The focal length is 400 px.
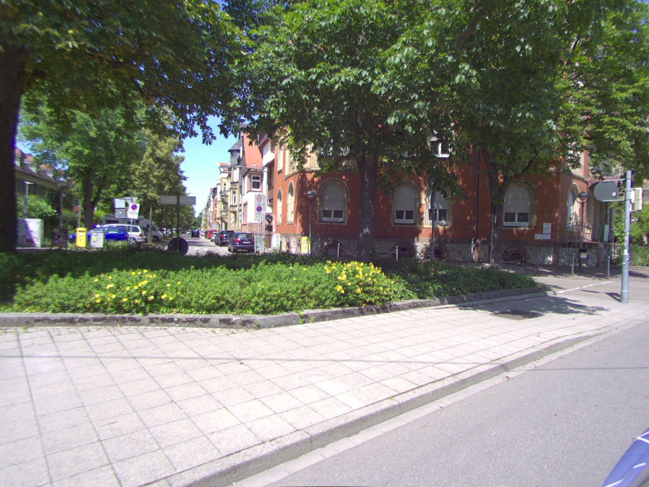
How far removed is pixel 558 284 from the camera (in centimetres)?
1408

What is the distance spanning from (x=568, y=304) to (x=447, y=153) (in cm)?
466

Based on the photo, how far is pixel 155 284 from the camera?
5.86 metres

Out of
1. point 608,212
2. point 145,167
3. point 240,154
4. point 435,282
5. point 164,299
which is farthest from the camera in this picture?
point 240,154

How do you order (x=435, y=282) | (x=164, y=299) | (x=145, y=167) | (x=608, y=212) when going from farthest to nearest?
(x=145, y=167) → (x=608, y=212) → (x=435, y=282) → (x=164, y=299)

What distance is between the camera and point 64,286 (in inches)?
225

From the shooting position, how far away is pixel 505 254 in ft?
76.2

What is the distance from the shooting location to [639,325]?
788 cm

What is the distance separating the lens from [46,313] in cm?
533

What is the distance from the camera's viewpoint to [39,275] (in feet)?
23.5

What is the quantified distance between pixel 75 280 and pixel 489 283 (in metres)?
8.71

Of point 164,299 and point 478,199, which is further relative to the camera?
point 478,199

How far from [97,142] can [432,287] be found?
40046mm

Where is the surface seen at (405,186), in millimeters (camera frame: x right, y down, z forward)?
(5044, -3394, 25081)

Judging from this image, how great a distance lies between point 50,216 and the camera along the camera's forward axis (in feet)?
132

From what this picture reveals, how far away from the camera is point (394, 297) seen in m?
7.74

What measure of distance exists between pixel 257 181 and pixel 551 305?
50.3 metres

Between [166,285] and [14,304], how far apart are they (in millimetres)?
2000

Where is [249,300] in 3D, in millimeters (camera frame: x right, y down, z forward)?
(-1102, 796, 5910)

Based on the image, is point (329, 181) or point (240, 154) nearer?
point (329, 181)

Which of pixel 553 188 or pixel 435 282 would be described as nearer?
pixel 435 282

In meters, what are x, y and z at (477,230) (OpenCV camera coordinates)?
(9.10, -0.73, 23.85)

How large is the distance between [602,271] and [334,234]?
1406 cm
